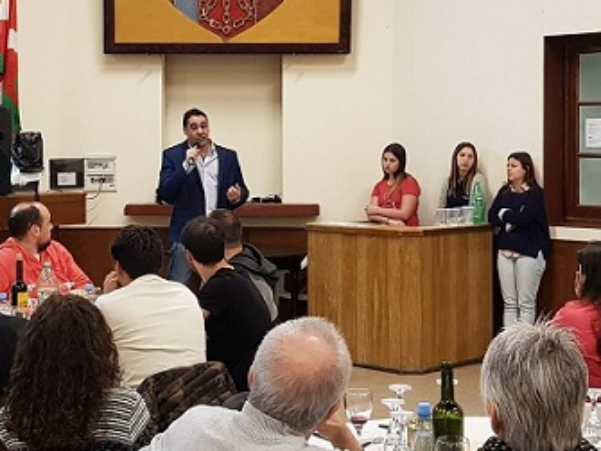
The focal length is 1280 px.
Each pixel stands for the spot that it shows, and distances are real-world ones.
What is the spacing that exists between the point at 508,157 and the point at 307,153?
5.29ft

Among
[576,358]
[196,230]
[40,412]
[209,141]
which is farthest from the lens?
[209,141]

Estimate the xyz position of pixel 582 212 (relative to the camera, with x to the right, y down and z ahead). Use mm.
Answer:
(1983, -88, 9033)

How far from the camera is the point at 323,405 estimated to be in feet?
8.42

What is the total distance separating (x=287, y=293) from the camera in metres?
9.95

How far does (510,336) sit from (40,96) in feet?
25.0

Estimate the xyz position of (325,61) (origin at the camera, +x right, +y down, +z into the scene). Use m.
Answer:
(0.19, -1.25, 9.82)

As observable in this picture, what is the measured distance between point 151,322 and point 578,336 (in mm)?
1382

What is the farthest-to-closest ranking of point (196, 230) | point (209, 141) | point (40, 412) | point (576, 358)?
point (209, 141), point (196, 230), point (40, 412), point (576, 358)

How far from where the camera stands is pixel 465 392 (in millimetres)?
7991

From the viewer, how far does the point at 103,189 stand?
32.1 feet

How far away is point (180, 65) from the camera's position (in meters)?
10.1

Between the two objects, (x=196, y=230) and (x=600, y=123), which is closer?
(x=196, y=230)

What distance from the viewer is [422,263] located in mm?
8386

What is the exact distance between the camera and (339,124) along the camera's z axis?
9.82 metres

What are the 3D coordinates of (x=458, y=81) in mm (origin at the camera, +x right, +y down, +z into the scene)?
(1156, -1051, 9399)

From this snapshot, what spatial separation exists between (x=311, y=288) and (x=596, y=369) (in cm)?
482

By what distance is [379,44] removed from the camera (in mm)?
9795

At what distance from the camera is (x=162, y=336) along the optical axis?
4200 millimetres

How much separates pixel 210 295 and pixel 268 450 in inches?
93.7

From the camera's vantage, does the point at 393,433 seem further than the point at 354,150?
No

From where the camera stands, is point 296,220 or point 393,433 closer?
point 393,433

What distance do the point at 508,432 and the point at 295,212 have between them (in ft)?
23.8
